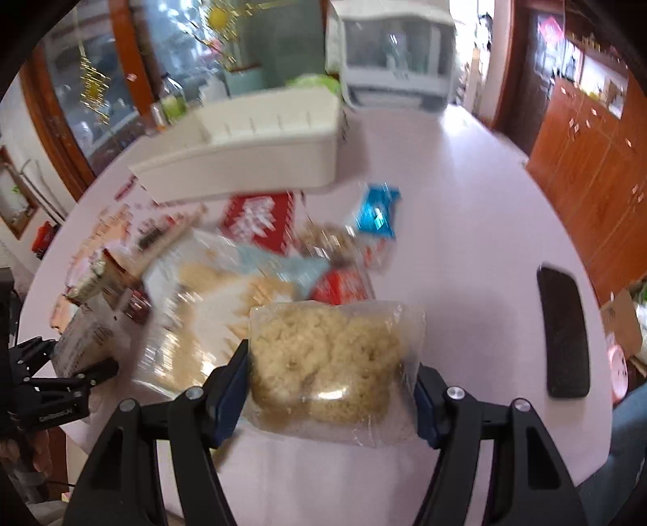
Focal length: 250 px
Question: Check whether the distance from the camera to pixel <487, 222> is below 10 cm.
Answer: no

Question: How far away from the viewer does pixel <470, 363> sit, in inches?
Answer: approx. 6.7 in

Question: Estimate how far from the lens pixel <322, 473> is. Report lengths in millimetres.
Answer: approx. 136 mm

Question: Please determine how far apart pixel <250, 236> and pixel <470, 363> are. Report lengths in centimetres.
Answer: approx. 25.0 cm

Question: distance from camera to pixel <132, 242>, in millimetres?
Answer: approx. 280 mm

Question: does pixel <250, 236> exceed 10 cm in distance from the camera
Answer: yes

